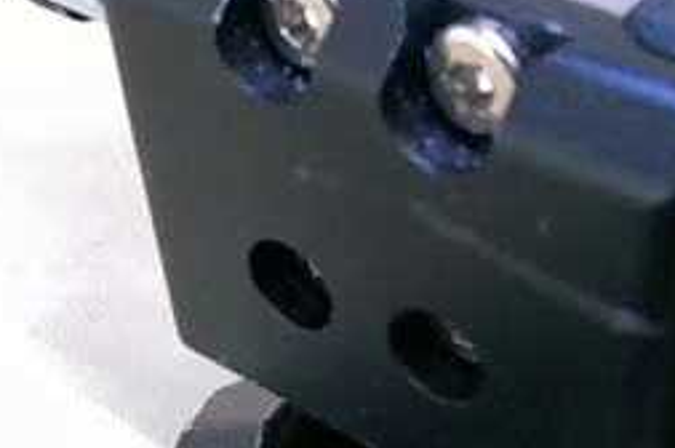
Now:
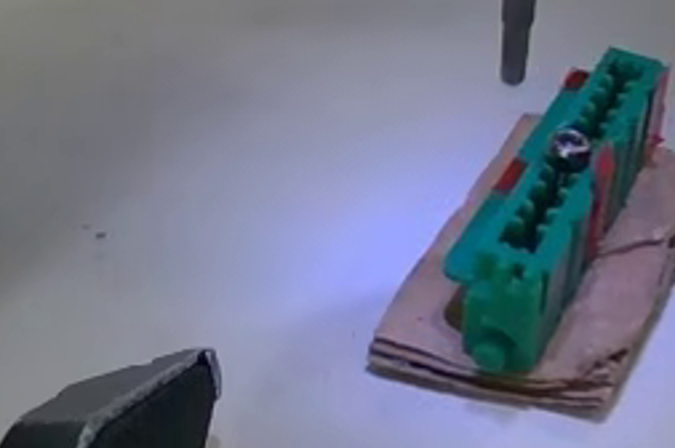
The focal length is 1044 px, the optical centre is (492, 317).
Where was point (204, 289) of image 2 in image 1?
out of view
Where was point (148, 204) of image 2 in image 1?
out of view
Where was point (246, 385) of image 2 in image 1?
out of view
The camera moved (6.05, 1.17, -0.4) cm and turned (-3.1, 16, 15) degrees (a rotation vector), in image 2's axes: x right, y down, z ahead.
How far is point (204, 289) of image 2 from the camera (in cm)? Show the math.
Match in image 1: out of view, so can't triangulate
Depth ≈ 12.2 cm
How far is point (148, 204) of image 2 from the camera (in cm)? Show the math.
Match in image 1: out of view, so can't triangulate
Depth ≈ 13.1 cm
